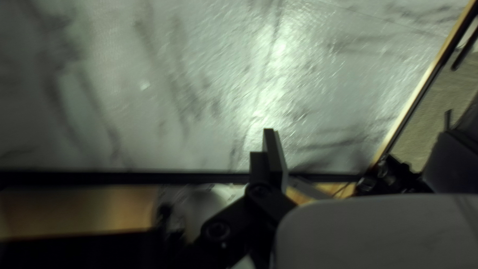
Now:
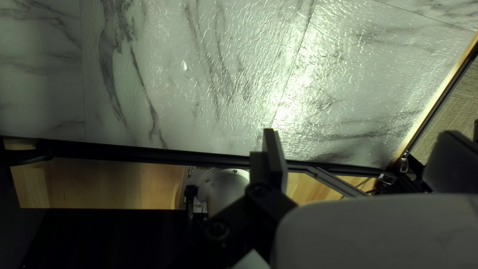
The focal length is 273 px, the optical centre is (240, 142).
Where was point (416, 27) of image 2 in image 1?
[388, 35]
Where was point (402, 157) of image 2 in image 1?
[379, 162]
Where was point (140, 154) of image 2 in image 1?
[101, 179]
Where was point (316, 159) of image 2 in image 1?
[293, 171]
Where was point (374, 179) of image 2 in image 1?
[353, 185]
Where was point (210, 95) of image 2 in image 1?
[175, 114]
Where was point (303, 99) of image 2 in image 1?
[276, 113]
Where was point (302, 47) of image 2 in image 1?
[272, 59]
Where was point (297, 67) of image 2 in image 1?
[267, 80]
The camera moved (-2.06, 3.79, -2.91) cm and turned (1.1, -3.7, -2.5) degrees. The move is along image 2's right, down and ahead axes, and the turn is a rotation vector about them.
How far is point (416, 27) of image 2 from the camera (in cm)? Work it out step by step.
Same point in image 1: (388, 35)
Lens distortion: small
Corrected for the turn = (388, 35) rotated by (-1.1, 3.7, 2.5) degrees = (415, 44)
Disparity in y = 44 - 27 = 17 px
Pixels from centre = 44 - 142 = -98 px
Depth = (focal length · move down - pixels from centre · move ahead) / disparity = (273 · 3.79 - (-98) · (-2.91)) / 17 = (1034.67 - 285.18) / 17 = 749.49 / 17 = 44.1 cm
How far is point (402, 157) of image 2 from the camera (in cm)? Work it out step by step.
Same point in image 1: (379, 162)
Lens distortion: small
Corrected for the turn = (379, 162) rotated by (-1.1, 3.7, 2.5) degrees = (401, 175)
Disparity in y = 175 - 157 = 18 px
Pixels from centre = 175 - 142 = 33 px
Depth = (focal length · move down - pixels from centre · move ahead) / disparity = (273 · 3.79 - 33 · (-2.91)) / 18 = (1034.67 - (-96.03)) / 18 = 1130.7 / 18 = 62.8 cm
